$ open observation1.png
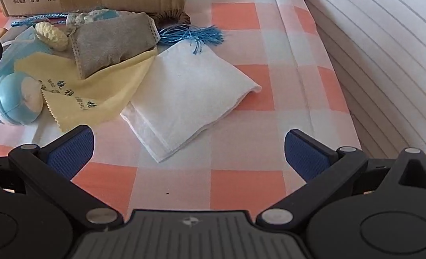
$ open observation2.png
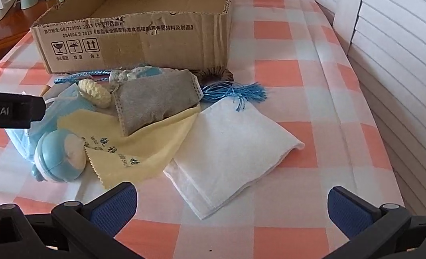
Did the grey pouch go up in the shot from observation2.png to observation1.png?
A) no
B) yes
B) yes
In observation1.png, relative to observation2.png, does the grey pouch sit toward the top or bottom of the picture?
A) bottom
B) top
B) top
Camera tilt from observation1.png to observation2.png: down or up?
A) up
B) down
A) up
